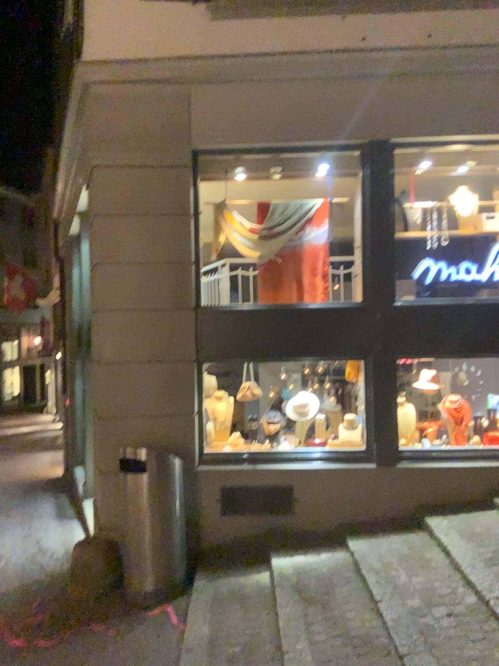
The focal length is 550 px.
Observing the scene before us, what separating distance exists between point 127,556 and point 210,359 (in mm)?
1753

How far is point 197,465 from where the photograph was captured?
15.9 feet

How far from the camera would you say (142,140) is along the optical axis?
4.78 m

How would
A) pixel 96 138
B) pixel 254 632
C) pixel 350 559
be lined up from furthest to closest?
pixel 96 138 → pixel 350 559 → pixel 254 632

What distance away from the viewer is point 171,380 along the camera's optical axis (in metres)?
4.84

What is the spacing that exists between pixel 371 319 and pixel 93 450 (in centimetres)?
270

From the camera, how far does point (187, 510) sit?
15.9 feet

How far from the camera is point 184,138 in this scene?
4.83 m

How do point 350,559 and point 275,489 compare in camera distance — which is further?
point 275,489

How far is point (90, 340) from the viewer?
484 centimetres

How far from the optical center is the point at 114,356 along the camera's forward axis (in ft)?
15.8

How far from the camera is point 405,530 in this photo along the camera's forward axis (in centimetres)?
473

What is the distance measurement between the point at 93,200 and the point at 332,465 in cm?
311

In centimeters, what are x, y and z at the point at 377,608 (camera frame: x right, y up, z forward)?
(80, -177, 345)

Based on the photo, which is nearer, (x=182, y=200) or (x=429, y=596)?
(x=429, y=596)

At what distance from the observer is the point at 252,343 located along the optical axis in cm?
494

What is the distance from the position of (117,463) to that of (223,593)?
4.28 feet

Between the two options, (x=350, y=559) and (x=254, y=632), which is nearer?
(x=254, y=632)

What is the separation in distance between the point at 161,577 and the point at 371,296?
292 centimetres

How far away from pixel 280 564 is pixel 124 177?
3.46 metres

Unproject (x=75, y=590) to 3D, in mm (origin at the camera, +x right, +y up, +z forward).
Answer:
(-1376, -2105, 4387)

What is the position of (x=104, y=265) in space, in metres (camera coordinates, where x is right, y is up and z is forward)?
(-1.26, 0.53, 4.81)

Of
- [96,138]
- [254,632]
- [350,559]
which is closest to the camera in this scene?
[254,632]
